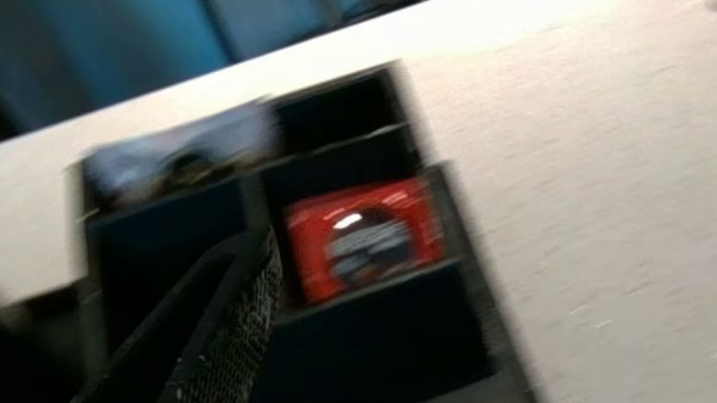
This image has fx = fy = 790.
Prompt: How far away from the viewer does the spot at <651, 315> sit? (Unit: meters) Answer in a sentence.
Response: From where the picture was taken, the spot at <651, 315> is about 0.367 meters away.

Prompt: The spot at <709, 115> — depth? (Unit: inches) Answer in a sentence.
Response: In this image, the depth of the spot at <709, 115> is roughly 18.0 inches.

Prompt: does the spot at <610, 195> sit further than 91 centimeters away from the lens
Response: no

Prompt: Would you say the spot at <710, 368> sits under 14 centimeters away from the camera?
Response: no

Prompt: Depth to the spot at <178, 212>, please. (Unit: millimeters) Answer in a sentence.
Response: Looking through the camera, the spot at <178, 212> is about 398 millimeters away.

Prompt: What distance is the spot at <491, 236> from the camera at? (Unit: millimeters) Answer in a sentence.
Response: The spot at <491, 236> has a depth from the camera of 438 millimeters.

